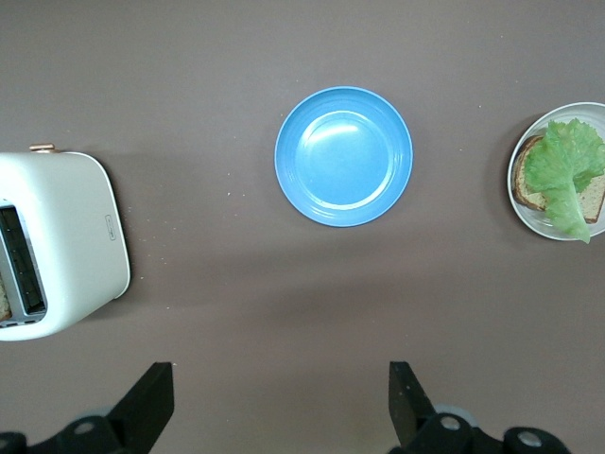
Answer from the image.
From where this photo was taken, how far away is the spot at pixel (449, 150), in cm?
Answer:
around 54 cm
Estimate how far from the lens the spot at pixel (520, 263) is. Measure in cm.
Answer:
around 57 cm
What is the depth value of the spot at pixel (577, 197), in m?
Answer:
around 0.50 m
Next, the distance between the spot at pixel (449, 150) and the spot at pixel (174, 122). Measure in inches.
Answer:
around 16 in
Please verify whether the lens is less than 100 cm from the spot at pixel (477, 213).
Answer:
yes
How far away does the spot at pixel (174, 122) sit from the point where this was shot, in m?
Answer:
around 0.54 m
